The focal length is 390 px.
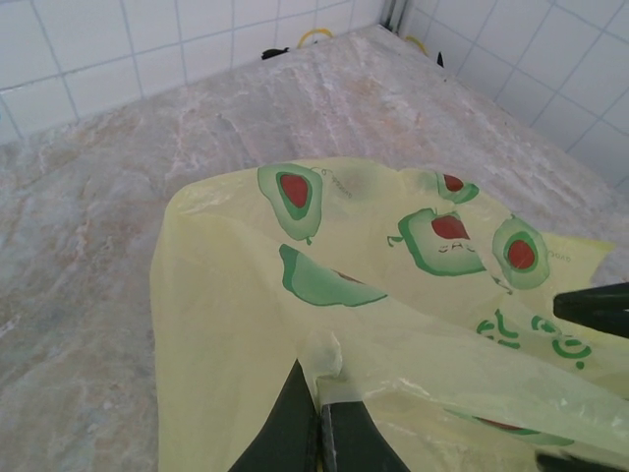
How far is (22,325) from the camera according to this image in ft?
0.948

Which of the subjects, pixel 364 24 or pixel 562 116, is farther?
pixel 364 24

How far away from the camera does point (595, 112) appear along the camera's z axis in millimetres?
517

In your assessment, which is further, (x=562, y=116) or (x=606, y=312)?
(x=562, y=116)

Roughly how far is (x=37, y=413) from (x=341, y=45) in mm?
567

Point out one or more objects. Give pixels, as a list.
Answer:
- bag (393, 296)

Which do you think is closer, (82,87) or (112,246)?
(112,246)

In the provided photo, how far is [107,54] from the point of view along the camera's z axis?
0.416 m

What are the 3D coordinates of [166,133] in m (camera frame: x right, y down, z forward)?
(-0.163, -0.116, 0.425)

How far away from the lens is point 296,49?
1.819 feet

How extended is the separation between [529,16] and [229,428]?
62.0 cm

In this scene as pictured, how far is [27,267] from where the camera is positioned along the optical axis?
31.5 centimetres

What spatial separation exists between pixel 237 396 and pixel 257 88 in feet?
1.234

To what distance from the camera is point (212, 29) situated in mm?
477

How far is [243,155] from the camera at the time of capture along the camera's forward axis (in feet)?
1.378

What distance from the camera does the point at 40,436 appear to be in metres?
0.252

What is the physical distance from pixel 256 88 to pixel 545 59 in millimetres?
405

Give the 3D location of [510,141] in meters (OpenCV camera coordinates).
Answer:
(0.258, -0.127, 0.501)
